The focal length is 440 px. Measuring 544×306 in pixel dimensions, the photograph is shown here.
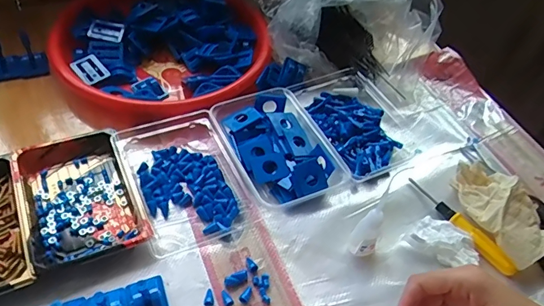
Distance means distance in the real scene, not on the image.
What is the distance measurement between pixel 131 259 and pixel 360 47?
1.469 ft

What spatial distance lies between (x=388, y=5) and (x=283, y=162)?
33.6cm

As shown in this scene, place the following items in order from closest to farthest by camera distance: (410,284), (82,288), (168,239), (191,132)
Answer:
(410,284) < (82,288) < (168,239) < (191,132)

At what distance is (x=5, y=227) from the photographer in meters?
0.454

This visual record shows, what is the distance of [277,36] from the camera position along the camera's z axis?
0.654 m

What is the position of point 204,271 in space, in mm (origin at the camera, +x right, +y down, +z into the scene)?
(-68, 119, 447)

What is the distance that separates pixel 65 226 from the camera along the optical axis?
0.460 meters

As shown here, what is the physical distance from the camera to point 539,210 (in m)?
0.528

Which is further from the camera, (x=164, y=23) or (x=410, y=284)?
(x=164, y=23)

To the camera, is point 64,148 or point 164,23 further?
point 164,23

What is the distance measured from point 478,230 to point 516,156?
0.590 ft

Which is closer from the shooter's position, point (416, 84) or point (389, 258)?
point (389, 258)

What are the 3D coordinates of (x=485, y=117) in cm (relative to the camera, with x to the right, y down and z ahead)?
(32.0, -5.4, 66.0)

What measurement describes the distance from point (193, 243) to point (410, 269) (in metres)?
0.233

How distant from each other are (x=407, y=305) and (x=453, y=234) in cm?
15.6

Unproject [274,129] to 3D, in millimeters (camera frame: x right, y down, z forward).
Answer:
(3, -29, 540)

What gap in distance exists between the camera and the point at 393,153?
0.577 m

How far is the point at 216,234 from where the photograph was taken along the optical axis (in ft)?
1.525

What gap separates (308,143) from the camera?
0.544m

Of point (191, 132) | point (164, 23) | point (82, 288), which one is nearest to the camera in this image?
point (82, 288)

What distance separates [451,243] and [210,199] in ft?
0.878

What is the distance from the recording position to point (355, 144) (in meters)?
0.568

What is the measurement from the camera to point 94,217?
1.548ft
